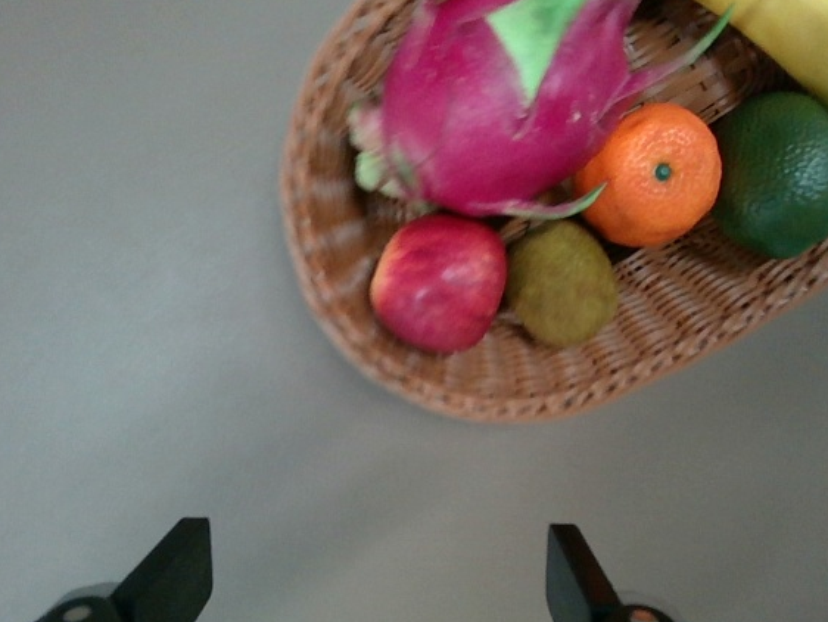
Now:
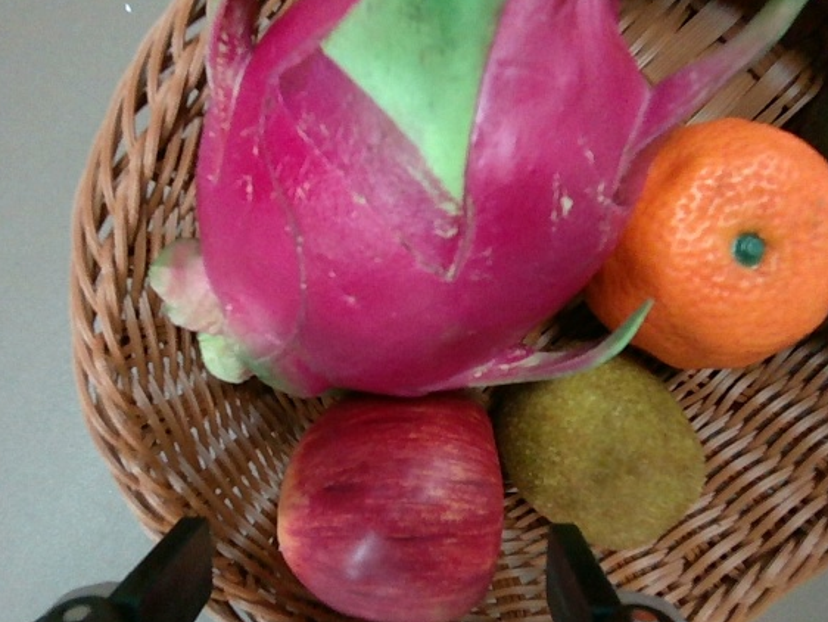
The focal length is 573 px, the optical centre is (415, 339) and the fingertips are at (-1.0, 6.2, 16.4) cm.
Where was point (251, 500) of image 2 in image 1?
[354, 268]
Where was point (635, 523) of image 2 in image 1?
[571, 326]
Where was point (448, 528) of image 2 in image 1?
[475, 284]
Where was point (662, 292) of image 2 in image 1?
[614, 185]
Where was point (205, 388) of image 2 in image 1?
[343, 194]
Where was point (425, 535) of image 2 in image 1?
[463, 285]
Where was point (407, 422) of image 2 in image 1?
[464, 228]
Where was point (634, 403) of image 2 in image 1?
[586, 254]
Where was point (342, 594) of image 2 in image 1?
[408, 313]
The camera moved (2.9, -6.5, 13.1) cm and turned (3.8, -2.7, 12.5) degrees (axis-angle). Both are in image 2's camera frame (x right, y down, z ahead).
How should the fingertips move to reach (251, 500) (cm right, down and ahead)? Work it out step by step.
In image 1: (354, 268)
Lens distortion: small
With the camera's turn undone = (354, 268) rotated by (-3.8, 2.7, -12.5) degrees = (372, 318)
Parallax in y = 318 - 500 = -182 px
Pixels from centre = 318 - 339 = -21 px
Depth = (focal length * move down - pixels from centre * move ahead) / parallax = (573 * (-6.5) - (-21) * 13.1) / (-182) = (-3724.5 - (-275.1)) / (-182) = -3449.4 / (-182) = 19.0 cm
Right of the camera = (x - centre x) * depth / focal length = (251 - 415) * 19.0 / 573 = -5.4 cm
Down from the camera = (y - centre y) * depth / focal length = (500 - 339) * 19.0 / 573 = 5.3 cm
Offset = (right, down, depth) - fingertips = (-5.4, 5.3, 19.0) - (-1.0, 6.2, 16.4) = (-4.4, -0.9, 2.6) cm
Between the fingers? no
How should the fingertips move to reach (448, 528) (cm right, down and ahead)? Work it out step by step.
In image 1: (475, 284)
Lens distortion: small
With the camera's turn undone = (475, 284) rotated by (-3.8, 2.7, -12.5) degrees = (493, 307)
Parallax in y = 307 - 528 = -221 px
Pixels from centre = 307 - 339 = -32 px
Depth = (focal length * move down - pixels from centre * move ahead) / parallax = (573 * (-6.5) - (-32) * 13.1) / (-221) = (-3724.5 - (-419.2)) / (-221) = -3305.3 / (-221) = 15.0 cm
Right of the camera = (x - centre x) * depth / focal length = (448 - 415) * 15.0 / 573 = 0.9 cm
Down from the camera = (y - centre y) * depth / focal length = (528 - 339) * 15.0 / 573 = 4.9 cm
Offset = (right, down, depth) - fingertips = (0.9, 4.9, 15.0) - (-1.0, 6.2, 16.4) = (1.9, -1.3, -1.4) cm
Between the fingers? maybe
